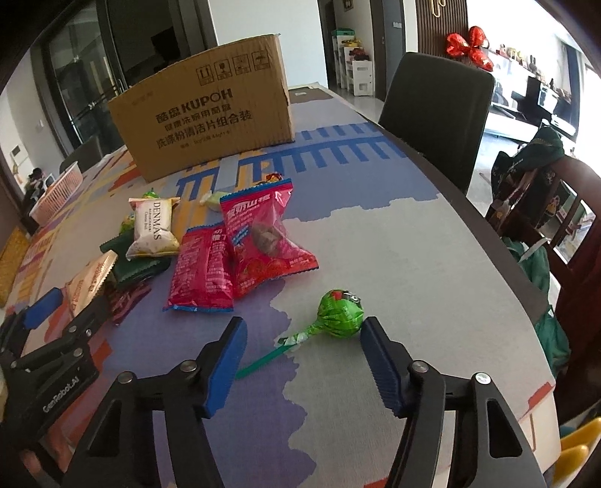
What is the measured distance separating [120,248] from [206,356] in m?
0.169

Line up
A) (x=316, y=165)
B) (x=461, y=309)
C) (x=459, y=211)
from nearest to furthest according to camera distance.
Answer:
(x=461, y=309) → (x=459, y=211) → (x=316, y=165)

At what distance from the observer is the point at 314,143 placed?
0.269m

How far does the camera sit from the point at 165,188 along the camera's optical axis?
260mm

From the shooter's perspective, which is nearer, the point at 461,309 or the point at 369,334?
the point at 369,334

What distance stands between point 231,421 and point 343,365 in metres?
0.069

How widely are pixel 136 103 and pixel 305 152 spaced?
231 mm

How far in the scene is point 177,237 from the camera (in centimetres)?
19.4

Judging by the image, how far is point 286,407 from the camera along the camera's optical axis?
0.330 ft

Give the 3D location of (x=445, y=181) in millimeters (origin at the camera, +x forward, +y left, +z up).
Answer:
(194, -143, 78)

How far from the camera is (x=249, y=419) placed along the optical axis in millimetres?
97

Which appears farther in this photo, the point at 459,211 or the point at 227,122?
the point at 227,122

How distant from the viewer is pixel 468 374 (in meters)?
0.093

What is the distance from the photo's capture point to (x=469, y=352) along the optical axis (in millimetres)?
102

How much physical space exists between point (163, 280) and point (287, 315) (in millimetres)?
109

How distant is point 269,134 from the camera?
0.262 m

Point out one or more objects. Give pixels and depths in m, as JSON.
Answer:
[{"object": "green lollipop", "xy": [340, 309], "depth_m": 0.112}]

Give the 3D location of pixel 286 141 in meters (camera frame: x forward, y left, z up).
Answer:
(0.275, 0.023, 0.153)
